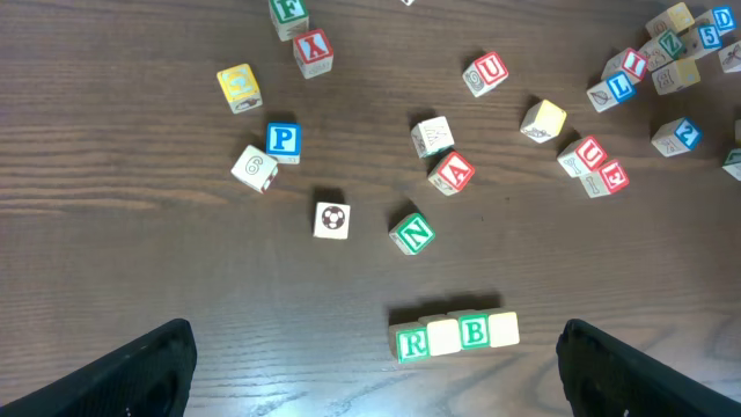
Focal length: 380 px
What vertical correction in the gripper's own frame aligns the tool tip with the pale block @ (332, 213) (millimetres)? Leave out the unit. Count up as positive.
-81

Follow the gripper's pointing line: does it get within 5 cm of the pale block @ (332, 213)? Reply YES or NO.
NO

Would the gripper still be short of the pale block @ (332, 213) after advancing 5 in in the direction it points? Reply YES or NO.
YES

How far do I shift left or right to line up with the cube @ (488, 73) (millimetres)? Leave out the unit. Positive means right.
119

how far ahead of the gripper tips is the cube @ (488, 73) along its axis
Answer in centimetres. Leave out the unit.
34.1

